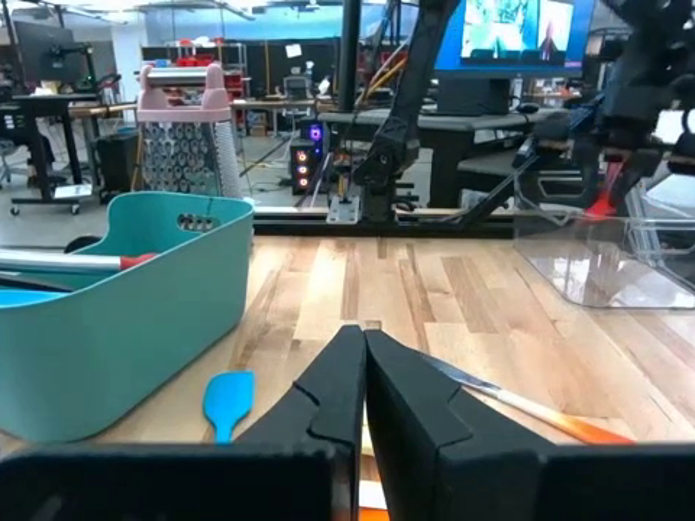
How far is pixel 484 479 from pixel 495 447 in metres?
0.01

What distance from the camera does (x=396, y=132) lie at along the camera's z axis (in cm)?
64.9

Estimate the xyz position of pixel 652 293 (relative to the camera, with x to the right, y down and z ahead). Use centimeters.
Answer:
(29.3, 3.2, 46.6)

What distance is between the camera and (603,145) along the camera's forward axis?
54.5cm

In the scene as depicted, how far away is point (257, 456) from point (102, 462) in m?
0.01

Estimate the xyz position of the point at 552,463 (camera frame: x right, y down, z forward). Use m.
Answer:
(0.016, 0.016, 0.037)

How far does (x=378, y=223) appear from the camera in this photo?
67.5cm

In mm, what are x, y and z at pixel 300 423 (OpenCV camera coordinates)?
(-6, 22, 62)

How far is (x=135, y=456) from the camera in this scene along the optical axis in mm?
34

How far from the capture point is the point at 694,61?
1.551ft

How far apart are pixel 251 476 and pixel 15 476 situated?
1.7 cm

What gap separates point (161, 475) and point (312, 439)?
0.03m

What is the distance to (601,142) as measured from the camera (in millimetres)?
546

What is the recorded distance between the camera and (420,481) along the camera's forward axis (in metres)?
0.07

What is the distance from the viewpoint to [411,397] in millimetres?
73

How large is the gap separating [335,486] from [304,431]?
0.03 meters

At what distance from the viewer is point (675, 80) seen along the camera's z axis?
1.587 feet
